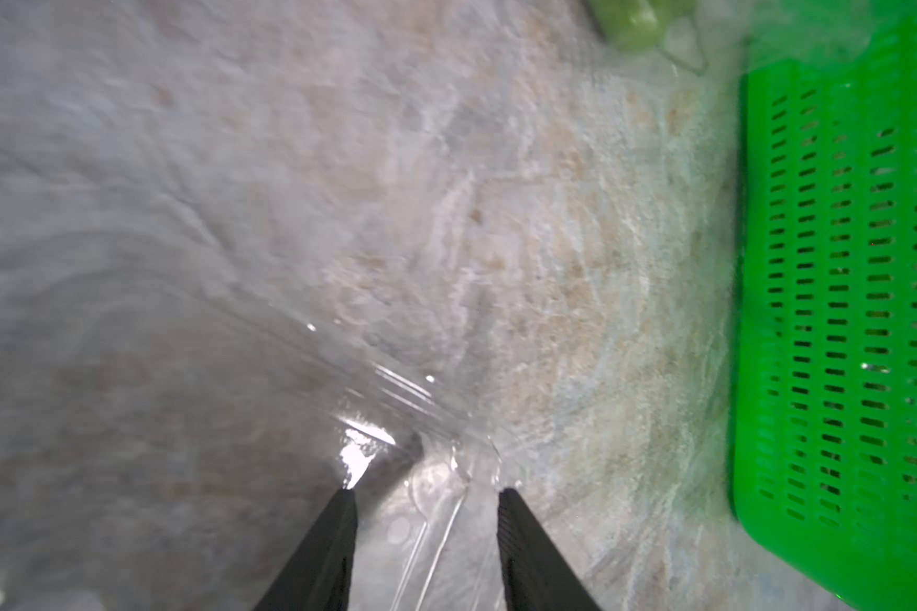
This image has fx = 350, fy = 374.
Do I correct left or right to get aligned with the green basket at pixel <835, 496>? right
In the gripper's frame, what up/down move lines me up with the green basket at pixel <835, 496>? down by 0.062 meters
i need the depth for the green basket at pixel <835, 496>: 0.164 meters
